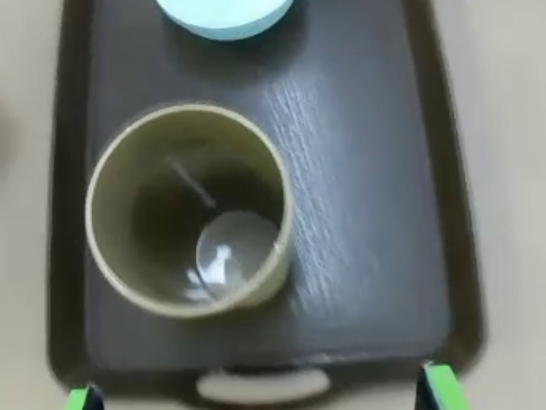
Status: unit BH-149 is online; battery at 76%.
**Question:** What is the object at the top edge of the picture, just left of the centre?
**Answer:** A light blue, rounded object, partly visible

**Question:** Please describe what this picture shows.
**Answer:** A beige cup and a partly visible light blue object rest on a dark tray on a pale surface, with green-tipped gripper fingers at the lower edge.

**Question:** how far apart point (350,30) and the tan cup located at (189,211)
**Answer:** 0.191 metres.

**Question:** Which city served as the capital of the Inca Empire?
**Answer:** Cusco was the capital of the Inca Empire.

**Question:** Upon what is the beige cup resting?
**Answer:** A dark tray

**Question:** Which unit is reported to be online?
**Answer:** BH-149

